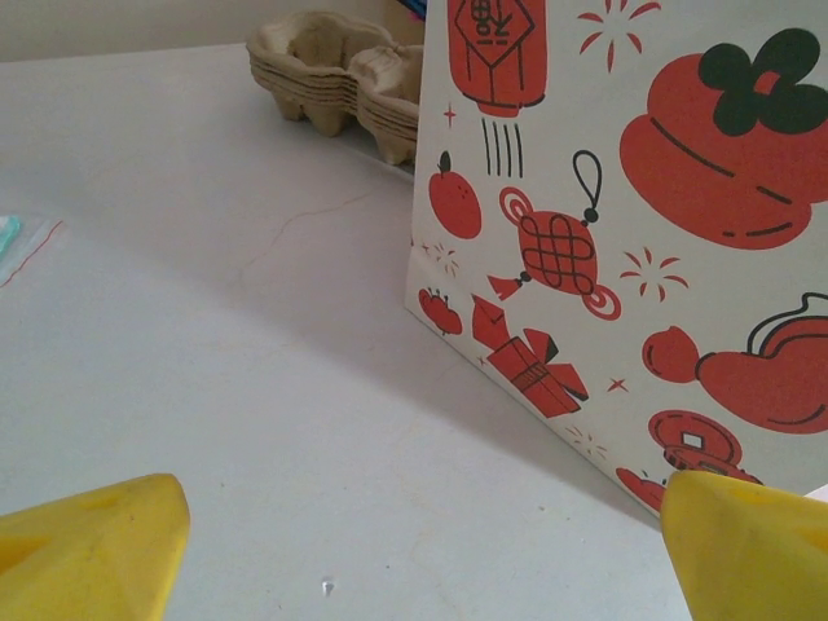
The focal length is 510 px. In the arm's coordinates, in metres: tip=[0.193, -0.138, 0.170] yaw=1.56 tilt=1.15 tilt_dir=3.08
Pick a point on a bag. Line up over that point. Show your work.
Bag: at (619, 251)
Spot straight below the gripper: below the picture
Offset right in the picture: about 0.073 m
Offset up in the picture: about 0.097 m
Picture right, in the arm's axes = (cos(yaw), sin(yaw)) = (cos(1.56), sin(1.56)) = (0.011, 1.000)
Picture up, in the arm's axes = (-sin(yaw), cos(yaw)) = (-1.000, 0.011)
Move = offset right * picture right + offset up * picture up = 0.073 * (0.011, 1.000) + 0.097 * (-1.000, 0.011) = (-0.096, 0.074) m
New position = tip + move = (0.193, -0.138) + (-0.096, 0.074) = (0.097, -0.064) m
Length of the move = sqrt((-0.096)^2 + 0.074^2) = 0.121 m
Already lined up (within 0.02 m)? 0.121 >= 0.02, so no
